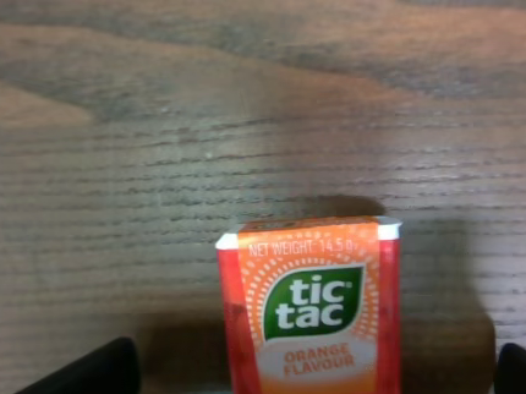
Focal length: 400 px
Question: Is the separation between the orange mint box located at (310, 268) and the tool tip below 2.7 in? Reply YES or NO.
Answer: YES

